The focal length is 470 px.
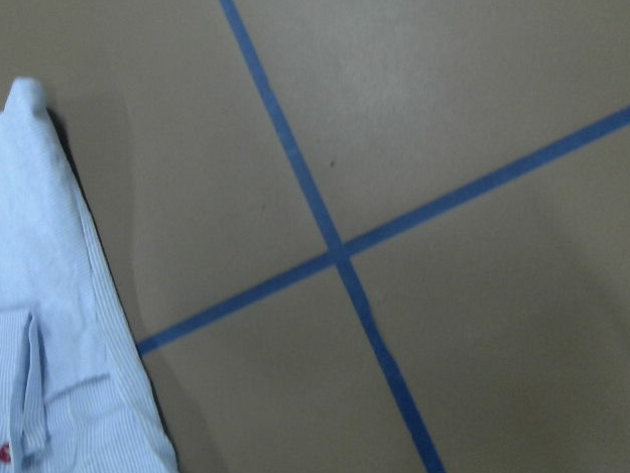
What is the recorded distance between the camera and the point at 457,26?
0.302 m

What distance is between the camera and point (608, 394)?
0.797 ft

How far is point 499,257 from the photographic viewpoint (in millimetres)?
269

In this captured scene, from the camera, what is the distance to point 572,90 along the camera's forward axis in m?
0.276

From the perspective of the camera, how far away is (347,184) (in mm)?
301

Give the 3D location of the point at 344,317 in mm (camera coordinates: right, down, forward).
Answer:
(18, 49, 286)

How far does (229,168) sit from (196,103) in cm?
6.1

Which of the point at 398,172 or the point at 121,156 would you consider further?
the point at 121,156

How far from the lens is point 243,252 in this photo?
311 mm

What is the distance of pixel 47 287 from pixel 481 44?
13.13 inches

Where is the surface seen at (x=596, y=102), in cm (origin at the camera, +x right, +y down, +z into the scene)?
(16.4, -7.8, 27.1)

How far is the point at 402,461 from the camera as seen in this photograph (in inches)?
10.34

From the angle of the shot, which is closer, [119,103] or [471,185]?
[471,185]

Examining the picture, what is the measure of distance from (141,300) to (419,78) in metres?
0.240

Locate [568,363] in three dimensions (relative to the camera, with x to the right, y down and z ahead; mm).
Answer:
(136, 68, 250)

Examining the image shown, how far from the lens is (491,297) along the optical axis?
0.874 feet

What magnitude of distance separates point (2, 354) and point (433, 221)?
30.3cm

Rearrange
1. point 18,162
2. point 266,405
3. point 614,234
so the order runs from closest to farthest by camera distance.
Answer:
point 614,234 < point 266,405 < point 18,162

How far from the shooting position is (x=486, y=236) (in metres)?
0.273

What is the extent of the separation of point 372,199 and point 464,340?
100mm

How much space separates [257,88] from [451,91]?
5.25 inches

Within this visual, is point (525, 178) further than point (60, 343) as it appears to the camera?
No

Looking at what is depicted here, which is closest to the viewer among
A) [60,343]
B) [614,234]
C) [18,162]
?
[614,234]
